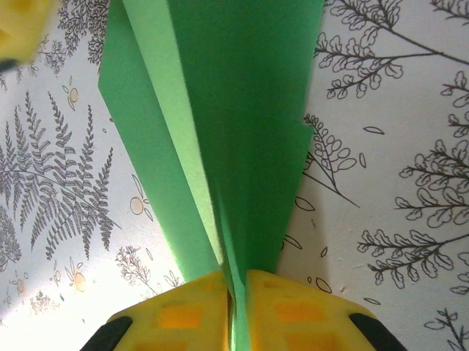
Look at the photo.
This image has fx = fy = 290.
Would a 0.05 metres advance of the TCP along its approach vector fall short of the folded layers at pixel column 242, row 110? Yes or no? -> No
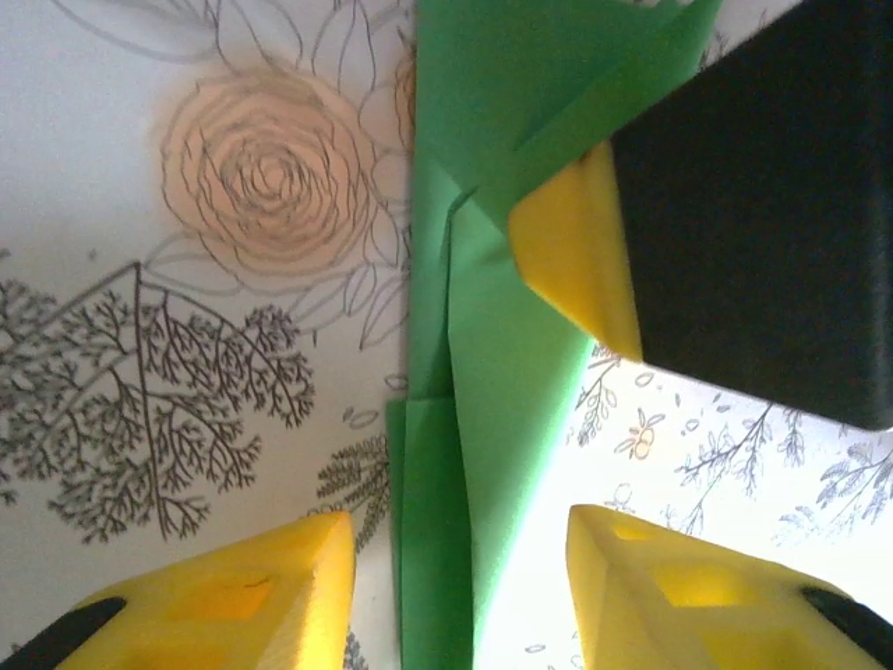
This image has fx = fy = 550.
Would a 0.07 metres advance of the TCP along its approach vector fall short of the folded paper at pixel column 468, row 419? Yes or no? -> No
